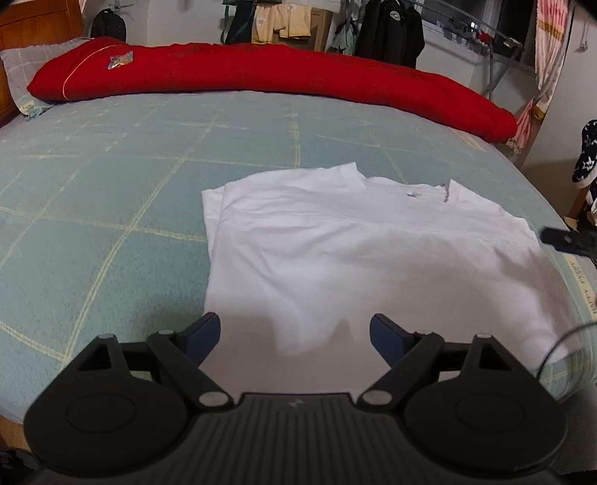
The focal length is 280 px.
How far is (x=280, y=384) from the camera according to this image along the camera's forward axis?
0.16 meters

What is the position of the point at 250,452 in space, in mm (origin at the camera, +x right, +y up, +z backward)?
(-9, -41, -45)

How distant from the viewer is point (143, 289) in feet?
0.64

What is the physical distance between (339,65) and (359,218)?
0.58 m

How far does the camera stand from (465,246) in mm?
275

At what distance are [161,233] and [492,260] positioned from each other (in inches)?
14.03

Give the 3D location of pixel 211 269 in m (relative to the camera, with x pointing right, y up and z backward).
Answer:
(-0.068, -0.015, -0.221)

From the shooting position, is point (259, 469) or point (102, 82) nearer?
point (259, 469)

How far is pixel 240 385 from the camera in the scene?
154 mm

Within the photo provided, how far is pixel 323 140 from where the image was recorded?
440mm

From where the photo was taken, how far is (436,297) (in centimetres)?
22.5

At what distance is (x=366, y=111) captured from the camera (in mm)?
624

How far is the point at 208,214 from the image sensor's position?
0.27 m

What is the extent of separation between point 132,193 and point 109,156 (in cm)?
13.5

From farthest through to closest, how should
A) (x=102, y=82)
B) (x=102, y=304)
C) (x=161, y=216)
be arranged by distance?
(x=102, y=82), (x=161, y=216), (x=102, y=304)

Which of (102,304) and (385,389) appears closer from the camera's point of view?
(385,389)

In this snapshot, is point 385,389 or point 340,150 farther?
point 340,150

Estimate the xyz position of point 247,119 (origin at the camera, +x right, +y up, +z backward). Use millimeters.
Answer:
(-89, 242, -470)

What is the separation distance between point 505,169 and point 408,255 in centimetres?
62.0

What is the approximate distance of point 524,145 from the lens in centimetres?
139.3

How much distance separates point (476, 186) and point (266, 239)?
0.42 meters

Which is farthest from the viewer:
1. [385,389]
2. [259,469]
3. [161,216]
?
[161,216]

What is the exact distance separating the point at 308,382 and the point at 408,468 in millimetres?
134
